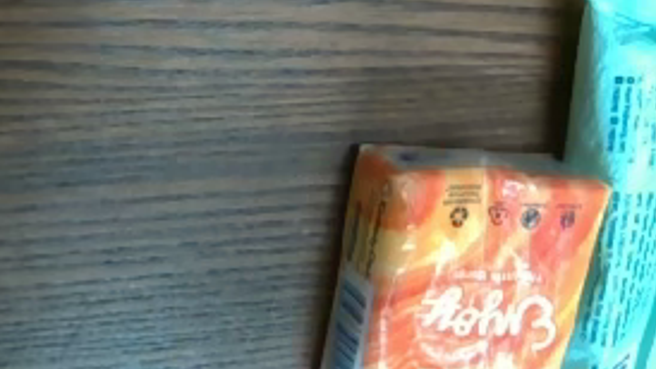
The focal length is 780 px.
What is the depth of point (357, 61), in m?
0.17
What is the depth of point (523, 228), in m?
0.17
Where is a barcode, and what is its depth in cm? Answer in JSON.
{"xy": [353, 307], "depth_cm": 17.8}
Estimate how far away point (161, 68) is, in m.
0.17
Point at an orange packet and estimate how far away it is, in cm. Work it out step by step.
Pixel: (470, 221)
Endpoints: (335, 291), (571, 331)
Apparent span = sqrt((571 - 335)**2 + (331 - 291)**2) = 239 px
True span ~ 5.5 cm
Distance = focal length * true span / apparent span = 780 * 5.5 / 239 = 17.9 cm
